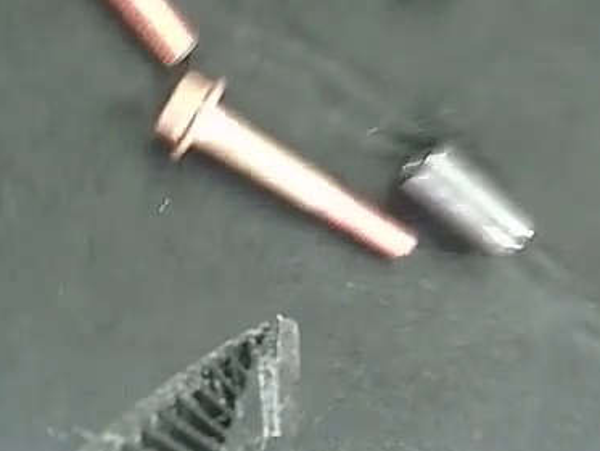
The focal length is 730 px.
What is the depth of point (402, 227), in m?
0.208
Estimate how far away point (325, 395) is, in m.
0.213
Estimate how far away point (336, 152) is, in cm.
20.1
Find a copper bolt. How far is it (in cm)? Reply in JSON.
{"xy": [280, 166], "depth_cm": 19.3}
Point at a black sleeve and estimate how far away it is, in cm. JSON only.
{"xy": [465, 202], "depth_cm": 20.4}
